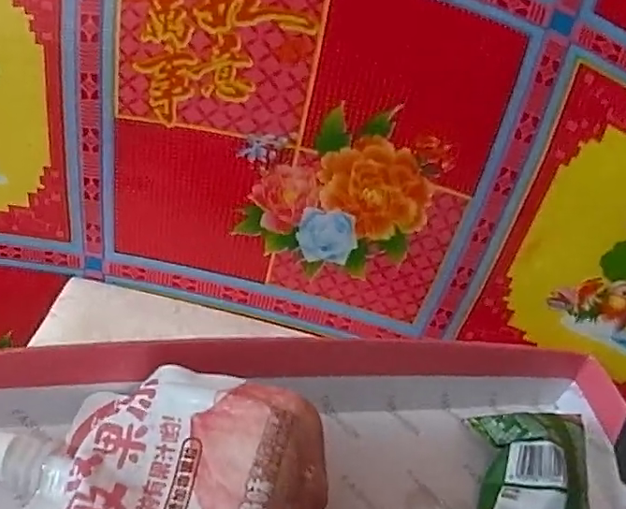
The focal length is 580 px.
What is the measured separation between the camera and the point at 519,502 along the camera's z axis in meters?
0.17

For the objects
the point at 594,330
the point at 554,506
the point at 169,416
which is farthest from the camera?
the point at 594,330

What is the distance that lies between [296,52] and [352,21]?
0.070 ft

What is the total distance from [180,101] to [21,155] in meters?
0.07

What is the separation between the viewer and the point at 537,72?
0.18 meters

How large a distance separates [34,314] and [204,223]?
0.331 ft

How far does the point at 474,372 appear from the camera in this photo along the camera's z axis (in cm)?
22.0

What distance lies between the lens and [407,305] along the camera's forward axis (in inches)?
9.22

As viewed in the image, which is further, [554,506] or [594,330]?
[594,330]

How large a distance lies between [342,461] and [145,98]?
14.2 cm

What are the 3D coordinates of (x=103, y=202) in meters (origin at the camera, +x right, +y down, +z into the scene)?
(-0.080, -0.023, 0.214)

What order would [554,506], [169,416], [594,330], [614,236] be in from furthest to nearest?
[594,330], [614,236], [554,506], [169,416]

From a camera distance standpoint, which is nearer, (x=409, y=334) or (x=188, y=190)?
(x=188, y=190)

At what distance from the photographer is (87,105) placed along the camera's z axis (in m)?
0.19

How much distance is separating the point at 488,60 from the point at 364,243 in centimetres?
8.5

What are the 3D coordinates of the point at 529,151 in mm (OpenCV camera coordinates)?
(78, -40, 193)

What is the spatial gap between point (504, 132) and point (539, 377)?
0.11 meters

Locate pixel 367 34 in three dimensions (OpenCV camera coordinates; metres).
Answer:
(0.021, -0.071, 0.176)

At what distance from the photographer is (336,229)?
8.53 inches

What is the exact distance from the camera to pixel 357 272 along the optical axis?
0.746 ft

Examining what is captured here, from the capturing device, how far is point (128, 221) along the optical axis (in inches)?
8.63

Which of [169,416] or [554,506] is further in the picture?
[554,506]

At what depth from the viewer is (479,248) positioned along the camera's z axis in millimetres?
217
